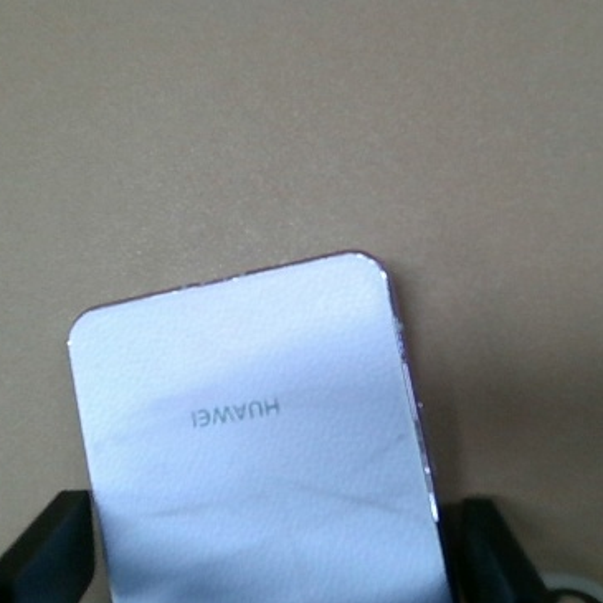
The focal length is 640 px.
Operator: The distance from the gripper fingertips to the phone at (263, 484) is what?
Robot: approx 1.3 in
